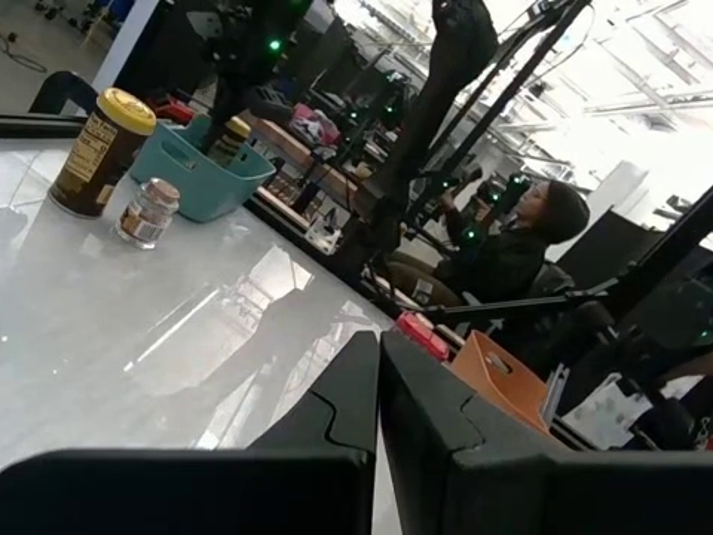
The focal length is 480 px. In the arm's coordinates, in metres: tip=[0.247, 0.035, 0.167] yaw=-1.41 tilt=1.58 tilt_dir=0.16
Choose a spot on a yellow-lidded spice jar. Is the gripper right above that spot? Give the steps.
Yellow-lidded spice jar: at (121, 124)
Spot straight below the gripper: below the image
Gap right in the image ~ -0.180 m
Gap up in the image ~ 0.323 m
Image right, in the arm's axes = (cos(yaw), sin(yaw)) = (cos(-1.41), sin(-1.41)) = (0.160, -0.987)
Image up, in the arm's axes = (-sin(yaw), cos(yaw)) = (0.987, 0.160)
Move = gap right * image right + gap up * image up = -0.180 * (0.160, -0.987) + 0.323 * (0.987, 0.160) = (0.290, 0.229) m
New position = tip + move = (0.247, 0.035) + (0.290, 0.229) = (0.537, 0.264) m
Distance to move = sqrt(0.290**2 + 0.229**2) = 0.370 m
Lined up (within 0.02 m)? 0.370 >= 0.02, so no
